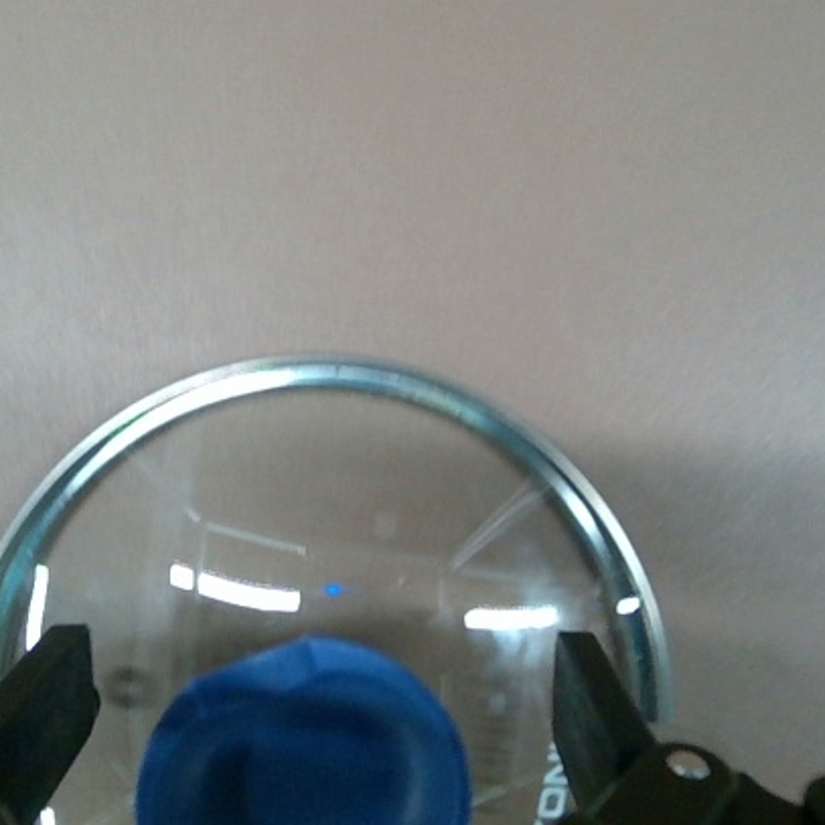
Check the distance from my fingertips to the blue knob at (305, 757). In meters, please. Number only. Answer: 0.018
